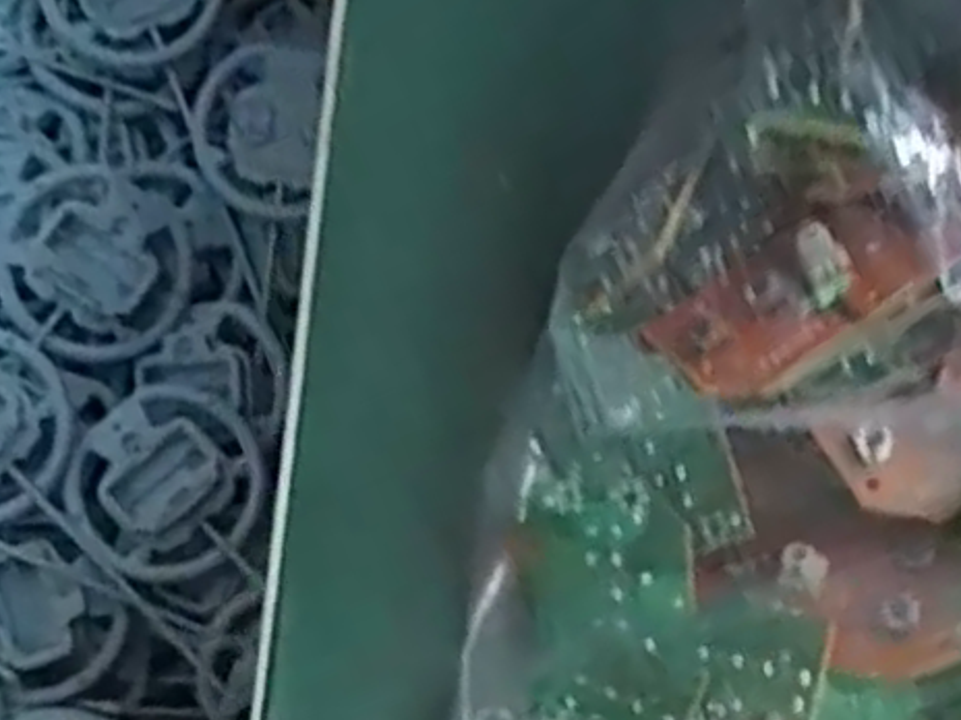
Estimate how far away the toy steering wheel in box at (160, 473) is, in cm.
69.0
